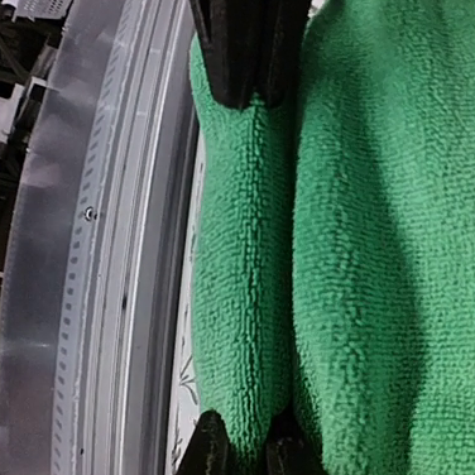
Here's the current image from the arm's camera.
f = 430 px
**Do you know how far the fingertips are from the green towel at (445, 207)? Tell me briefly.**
66 mm from the fingertips.

